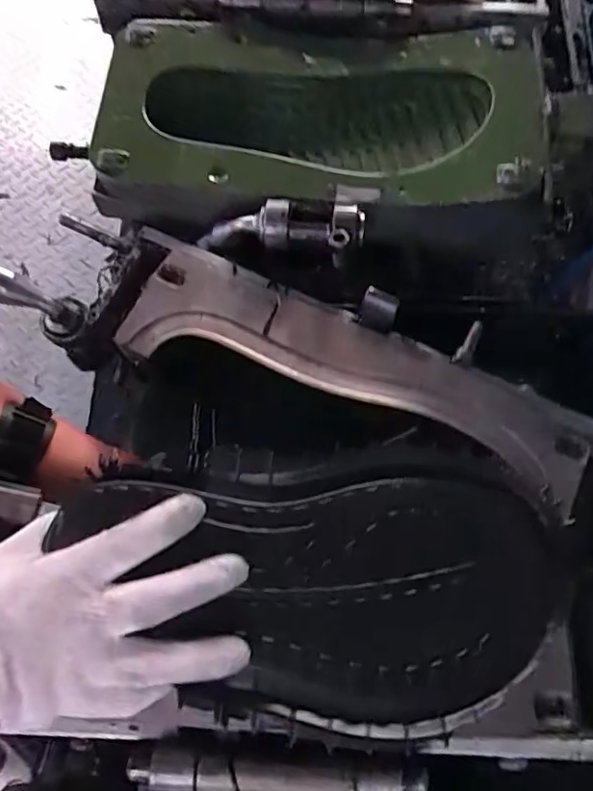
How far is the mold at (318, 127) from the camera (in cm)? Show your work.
Opposite edges: (92, 130), (546, 130)
Physical span ≈ 37.1 cm
Span in the image = 546 − 92 = 454 px
Focal length ≈ 570 px
Distance = focal length × physical span / span in the image = 570 × 37.1 / 454 = 46.6 cm
